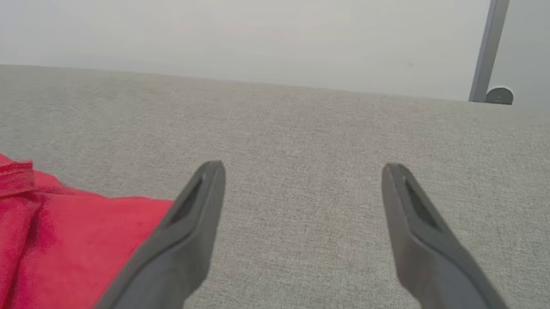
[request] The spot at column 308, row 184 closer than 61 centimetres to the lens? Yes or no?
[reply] yes
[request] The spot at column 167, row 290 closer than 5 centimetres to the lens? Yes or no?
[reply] no
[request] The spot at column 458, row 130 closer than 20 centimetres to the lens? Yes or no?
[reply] no
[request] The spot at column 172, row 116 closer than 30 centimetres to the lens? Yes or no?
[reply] no
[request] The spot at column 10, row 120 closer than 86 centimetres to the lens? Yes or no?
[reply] yes
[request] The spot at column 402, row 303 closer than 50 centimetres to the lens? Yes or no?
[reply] yes
